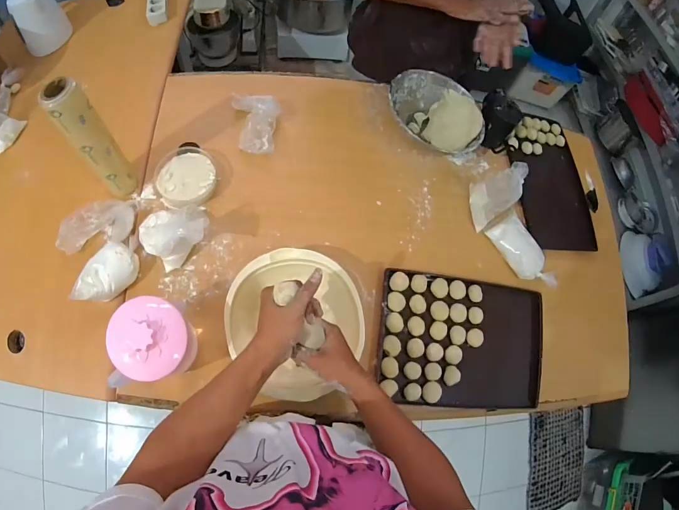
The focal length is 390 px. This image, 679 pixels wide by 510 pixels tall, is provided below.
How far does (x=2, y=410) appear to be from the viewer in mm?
1016

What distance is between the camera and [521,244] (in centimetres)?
73.4

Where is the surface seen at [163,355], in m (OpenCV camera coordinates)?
(-0.232, 0.134, 0.464)

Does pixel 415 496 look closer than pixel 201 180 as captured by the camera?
Yes

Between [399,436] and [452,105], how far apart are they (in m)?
0.660

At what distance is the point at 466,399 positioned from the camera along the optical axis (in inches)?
26.10

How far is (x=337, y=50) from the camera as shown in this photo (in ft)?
5.202

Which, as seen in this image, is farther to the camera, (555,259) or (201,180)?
(555,259)

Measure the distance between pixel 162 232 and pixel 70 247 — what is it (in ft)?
0.726

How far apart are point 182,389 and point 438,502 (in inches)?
17.30

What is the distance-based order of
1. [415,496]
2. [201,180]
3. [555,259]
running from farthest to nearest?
[555,259] → [201,180] → [415,496]

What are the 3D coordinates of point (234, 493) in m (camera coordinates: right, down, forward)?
(-0.083, 0.211, 0.285)

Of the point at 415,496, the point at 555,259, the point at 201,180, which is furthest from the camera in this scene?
the point at 555,259

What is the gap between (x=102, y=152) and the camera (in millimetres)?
527

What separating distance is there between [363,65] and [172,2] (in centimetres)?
58.4

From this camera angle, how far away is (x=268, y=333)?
0.445 m

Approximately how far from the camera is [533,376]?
71.2 cm

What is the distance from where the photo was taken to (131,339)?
0.449 metres

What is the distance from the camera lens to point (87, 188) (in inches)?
27.00

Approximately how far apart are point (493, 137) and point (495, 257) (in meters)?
0.284

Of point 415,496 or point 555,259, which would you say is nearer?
point 415,496

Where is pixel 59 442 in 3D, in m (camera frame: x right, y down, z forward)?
(-1.044, 0.727, 1.064)

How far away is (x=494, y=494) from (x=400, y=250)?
125.9 cm
